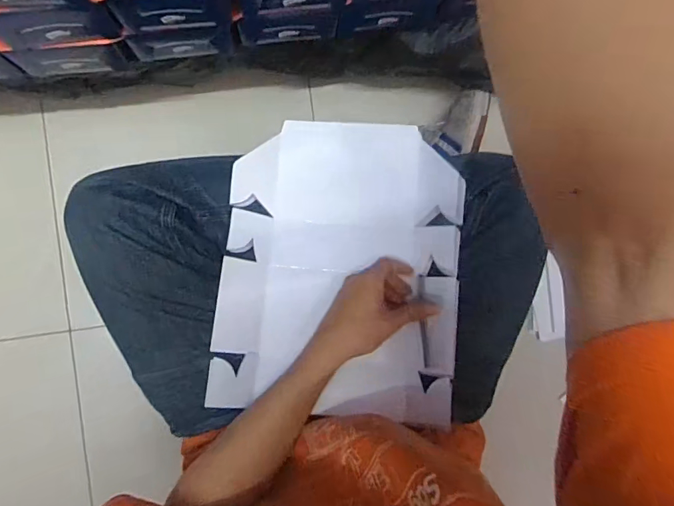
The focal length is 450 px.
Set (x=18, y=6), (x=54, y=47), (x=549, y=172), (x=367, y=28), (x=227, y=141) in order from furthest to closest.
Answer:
(x=227, y=141), (x=367, y=28), (x=54, y=47), (x=18, y=6), (x=549, y=172)

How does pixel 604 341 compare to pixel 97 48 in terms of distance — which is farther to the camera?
pixel 97 48

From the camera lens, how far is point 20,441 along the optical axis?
0.930 meters

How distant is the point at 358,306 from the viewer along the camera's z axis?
45.7cm

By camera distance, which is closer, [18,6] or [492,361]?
[18,6]

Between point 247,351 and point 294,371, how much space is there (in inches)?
3.43

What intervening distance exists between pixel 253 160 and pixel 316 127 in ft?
0.290

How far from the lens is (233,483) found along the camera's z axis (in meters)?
0.402

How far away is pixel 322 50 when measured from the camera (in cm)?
56.2

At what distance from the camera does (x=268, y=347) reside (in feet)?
1.705

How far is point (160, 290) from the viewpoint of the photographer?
485mm

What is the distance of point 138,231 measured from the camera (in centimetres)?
46.9

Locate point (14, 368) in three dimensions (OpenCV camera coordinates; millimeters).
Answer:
(-678, 243, 920)

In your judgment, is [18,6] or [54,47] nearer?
[18,6]

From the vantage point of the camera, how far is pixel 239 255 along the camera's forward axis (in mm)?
526

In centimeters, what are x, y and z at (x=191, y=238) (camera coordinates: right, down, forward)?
(-16.5, -1.7, 49.9)

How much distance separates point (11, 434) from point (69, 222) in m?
0.718

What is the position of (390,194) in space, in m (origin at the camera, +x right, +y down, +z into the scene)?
(0.065, -0.071, 0.545)

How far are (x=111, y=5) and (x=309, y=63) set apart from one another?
25.5 centimetres

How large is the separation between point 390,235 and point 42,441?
3.068 feet

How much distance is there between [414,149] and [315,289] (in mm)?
205

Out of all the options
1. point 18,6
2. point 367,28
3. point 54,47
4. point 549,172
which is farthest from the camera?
point 367,28

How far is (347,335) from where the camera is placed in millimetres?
452
